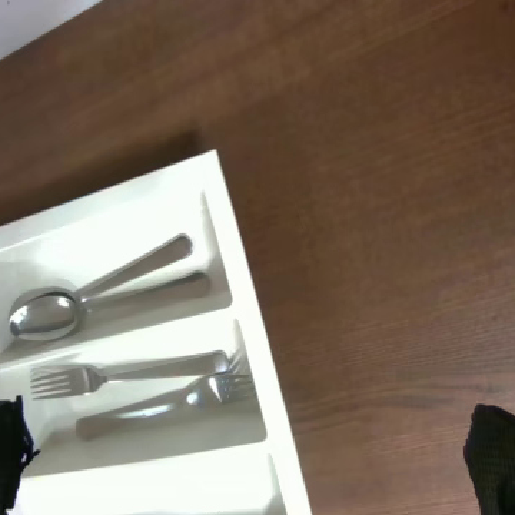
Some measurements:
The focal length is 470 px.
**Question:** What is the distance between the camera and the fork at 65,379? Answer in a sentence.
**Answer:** It's about 43.1 centimetres away.

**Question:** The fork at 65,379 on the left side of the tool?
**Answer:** Yes.

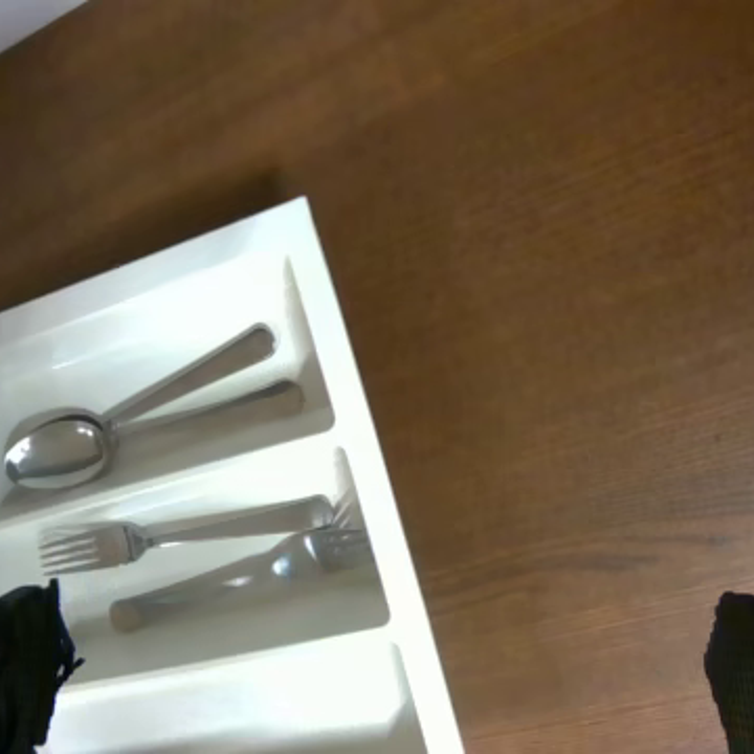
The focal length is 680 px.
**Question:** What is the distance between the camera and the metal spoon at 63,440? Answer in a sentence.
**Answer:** It's about 41.6 centimetres away.

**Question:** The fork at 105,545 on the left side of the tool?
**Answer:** Yes.

